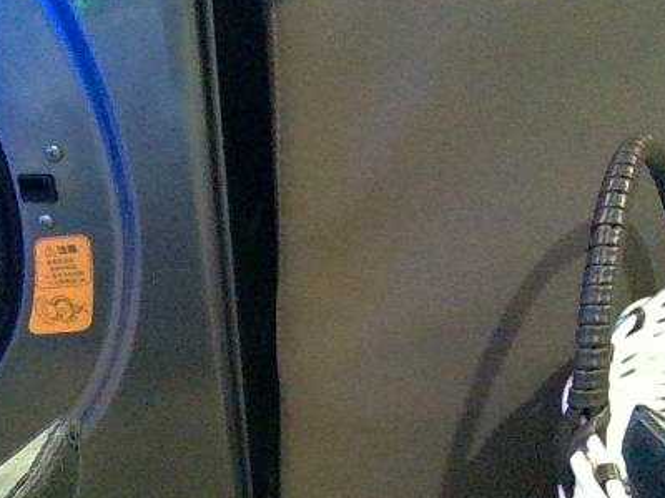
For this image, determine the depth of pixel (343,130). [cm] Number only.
32.2
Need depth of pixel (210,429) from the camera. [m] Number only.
0.376
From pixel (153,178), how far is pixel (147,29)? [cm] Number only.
6.8
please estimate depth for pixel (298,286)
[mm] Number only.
364
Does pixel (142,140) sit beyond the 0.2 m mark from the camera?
yes
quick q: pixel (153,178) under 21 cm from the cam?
no
